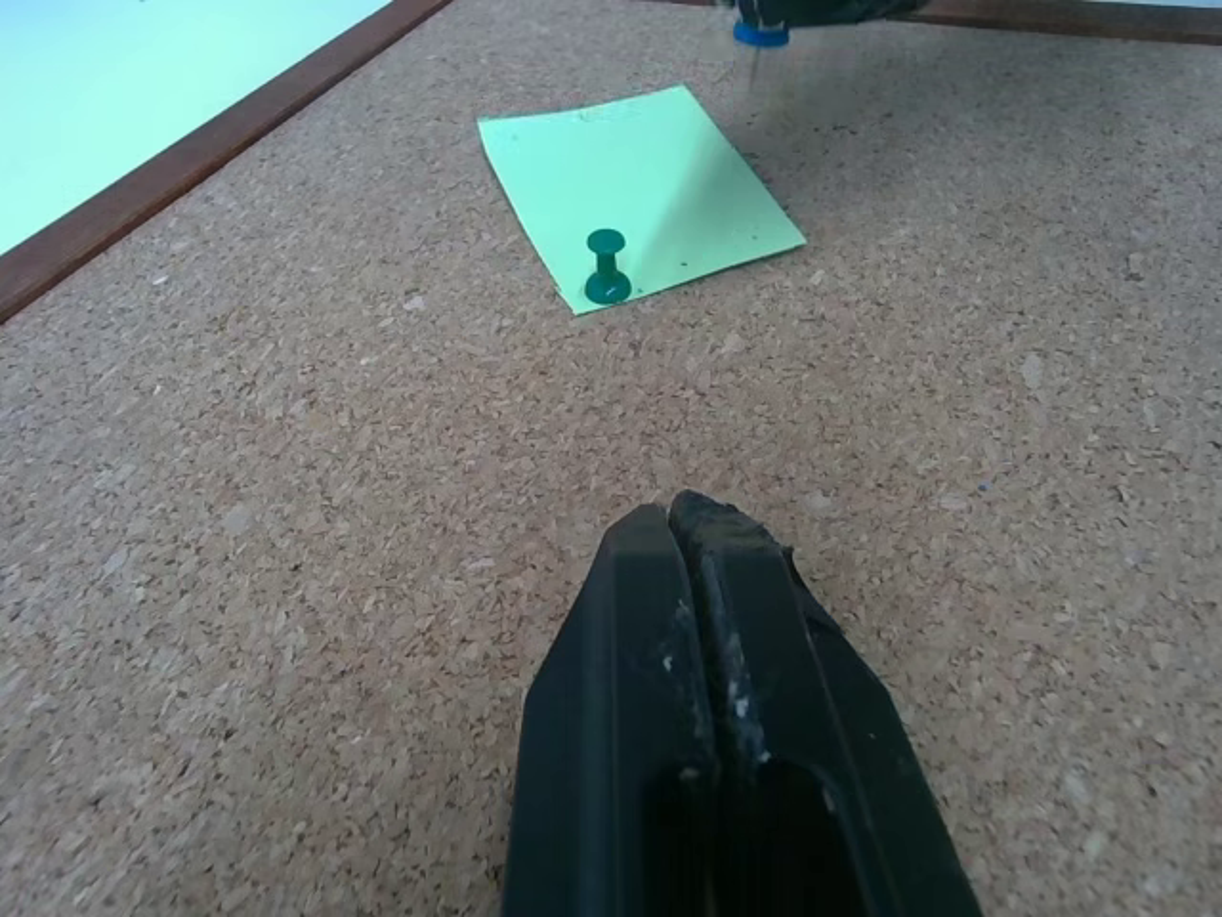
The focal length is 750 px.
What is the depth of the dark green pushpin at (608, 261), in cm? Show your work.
Physical span: about 1.4 cm
Opposite edges: (608, 230), (608, 304)
Span in the image = 304 - 230 = 74 px
Depth = focal length * physical span / span in the image = 750 * 1.4 / 74 = 14.2 cm
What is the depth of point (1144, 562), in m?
0.101
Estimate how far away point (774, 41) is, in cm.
21.0
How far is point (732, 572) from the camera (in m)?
0.079
